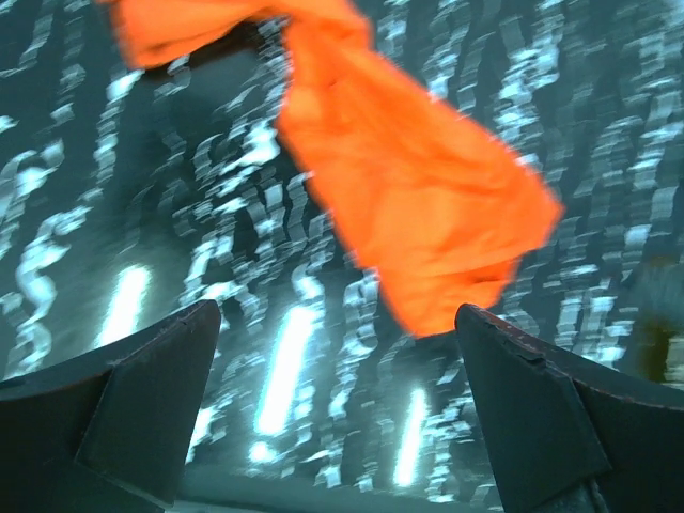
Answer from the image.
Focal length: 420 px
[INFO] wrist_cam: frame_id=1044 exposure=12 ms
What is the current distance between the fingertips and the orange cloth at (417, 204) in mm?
285 mm
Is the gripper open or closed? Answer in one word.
Open
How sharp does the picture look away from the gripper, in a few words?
Blurry and out of focus
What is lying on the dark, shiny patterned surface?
An orange cloth is lying on the dark, shiny patterned surface.
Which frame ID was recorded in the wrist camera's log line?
The recorded frame ID was 1044.
